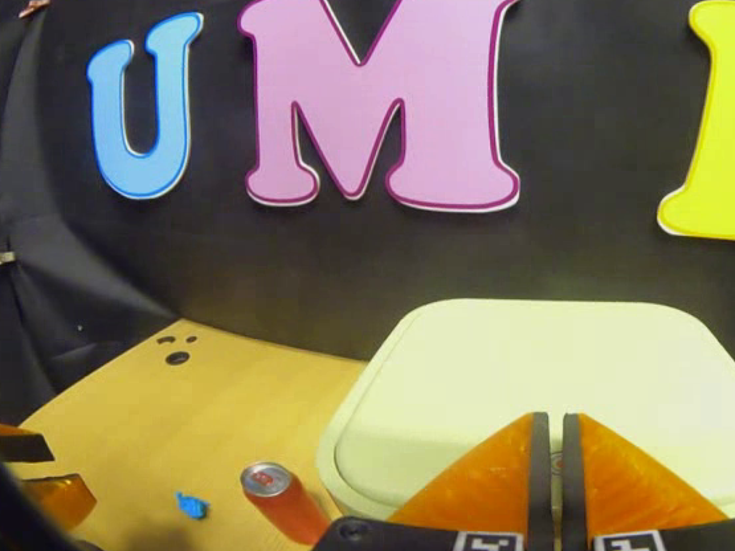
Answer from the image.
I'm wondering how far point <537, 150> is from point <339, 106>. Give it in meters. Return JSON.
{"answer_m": 0.229}
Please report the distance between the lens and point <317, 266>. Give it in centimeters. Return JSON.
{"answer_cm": 60.2}
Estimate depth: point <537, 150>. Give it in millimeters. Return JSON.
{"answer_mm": 383}
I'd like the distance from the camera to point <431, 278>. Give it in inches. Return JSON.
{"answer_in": 20.8}
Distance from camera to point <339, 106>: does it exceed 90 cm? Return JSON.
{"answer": false}
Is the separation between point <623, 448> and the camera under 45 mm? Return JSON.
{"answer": false}
